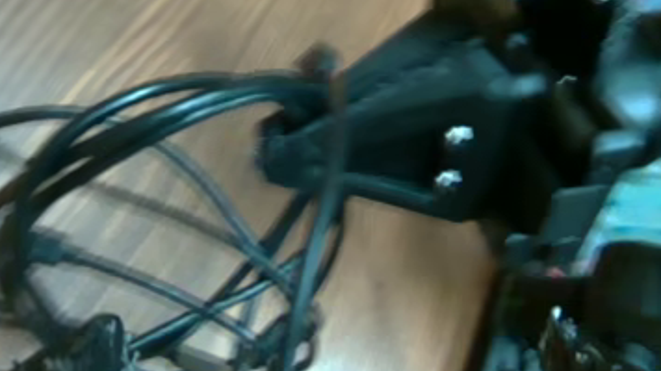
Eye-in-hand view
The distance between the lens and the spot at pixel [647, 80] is 8 inches.
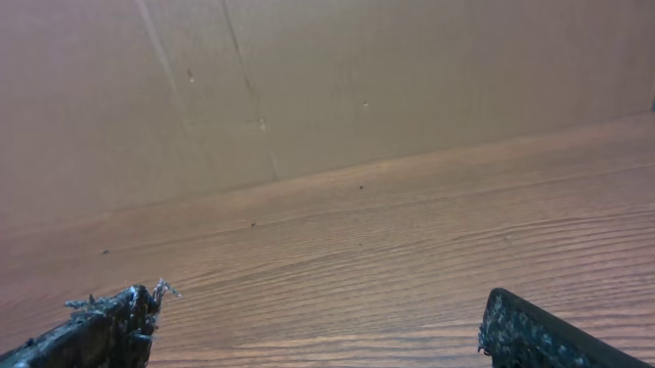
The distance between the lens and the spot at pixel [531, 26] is 20 inches.
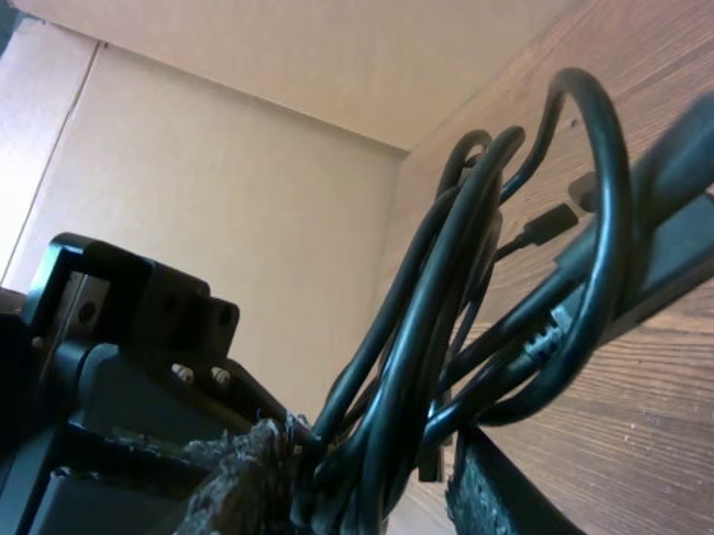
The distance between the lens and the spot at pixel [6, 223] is 36 inches.
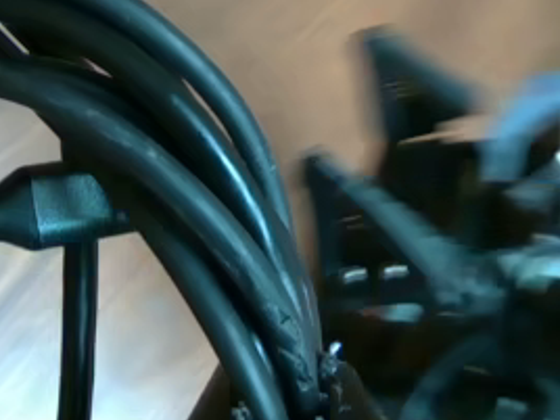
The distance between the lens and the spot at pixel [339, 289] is 13 inches.
